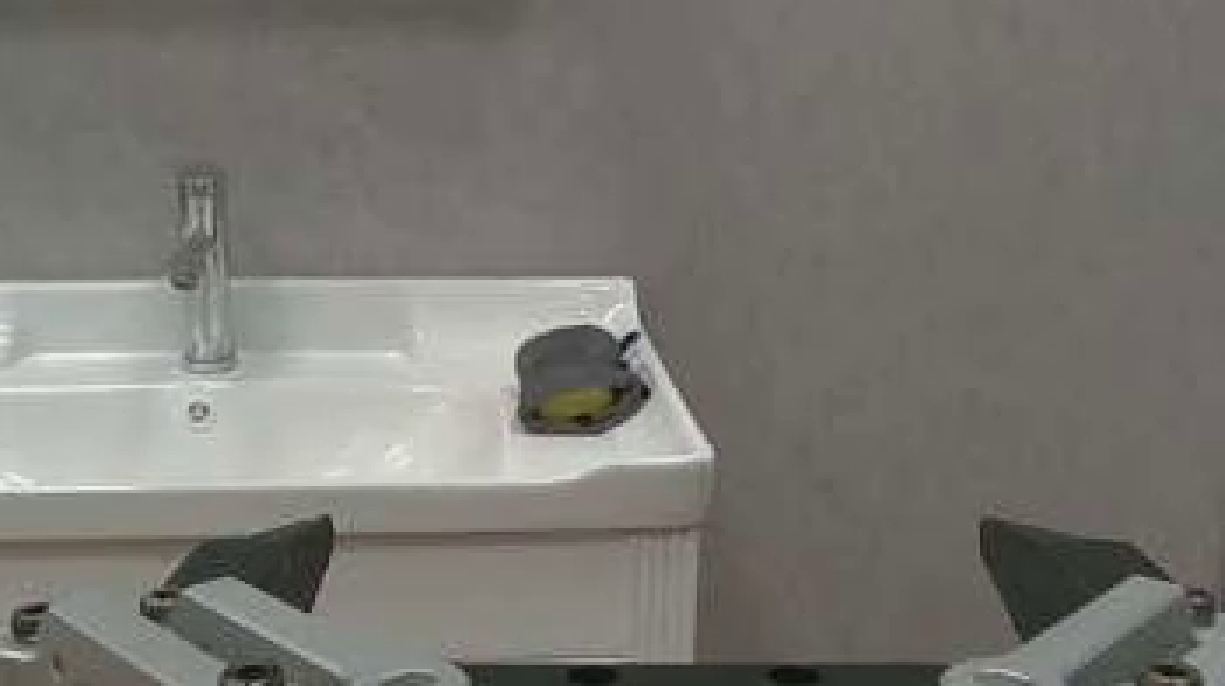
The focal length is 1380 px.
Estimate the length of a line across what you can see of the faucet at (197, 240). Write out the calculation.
Real size ≈ 19.4 cm
Opposite edges: (193, 166), (206, 372)
Size in pixels = √((206 − 193)² + (372 − 166)²) = 206 px
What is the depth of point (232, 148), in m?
1.32
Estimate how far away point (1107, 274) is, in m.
1.44
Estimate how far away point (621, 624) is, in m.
0.94
